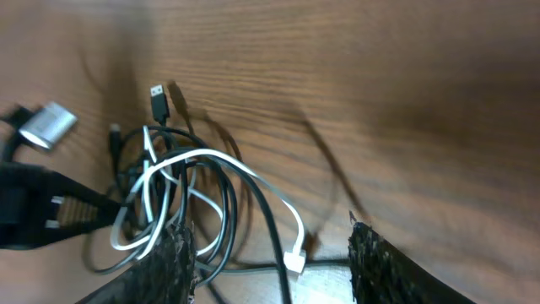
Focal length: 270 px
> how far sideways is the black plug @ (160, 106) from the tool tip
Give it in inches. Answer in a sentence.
The sideways correction needed to align the end effector with the black plug @ (160, 106) is 4.2 inches to the left.
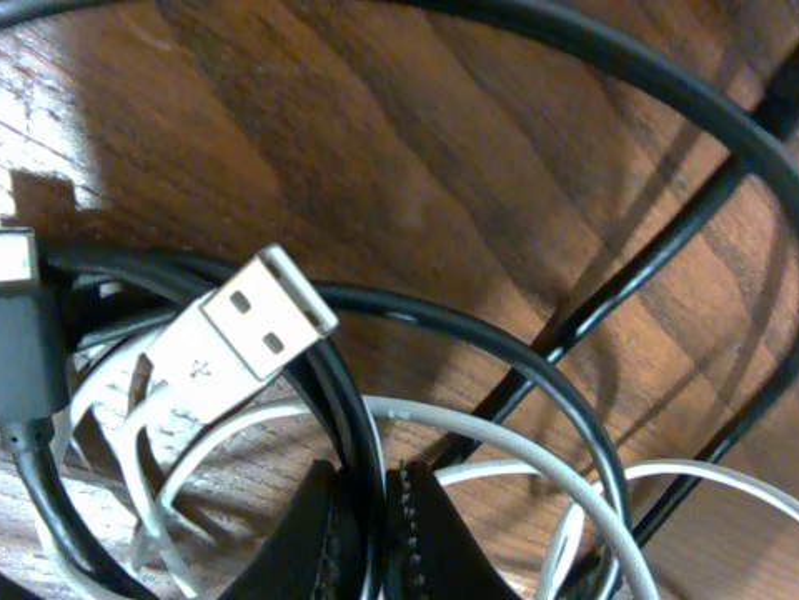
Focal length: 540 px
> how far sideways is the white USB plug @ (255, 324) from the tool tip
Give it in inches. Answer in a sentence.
The sideways correction needed to align the end effector with the white USB plug @ (255, 324) is 0.5 inches to the left.
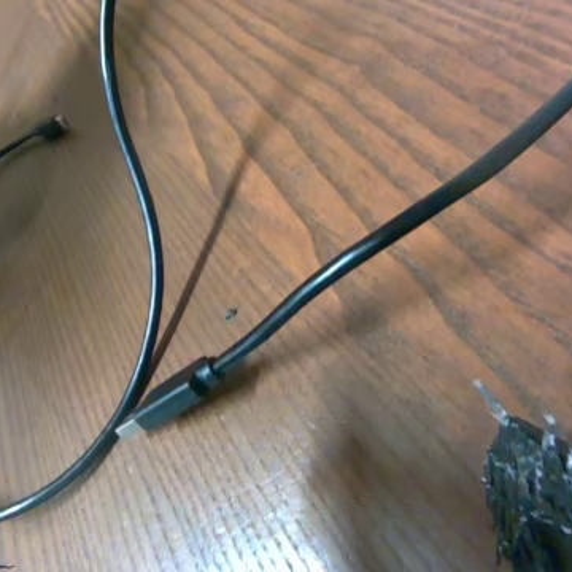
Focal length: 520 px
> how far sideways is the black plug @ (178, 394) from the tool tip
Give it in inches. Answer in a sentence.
The sideways correction needed to align the end effector with the black plug @ (178, 394) is 0.5 inches to the left.
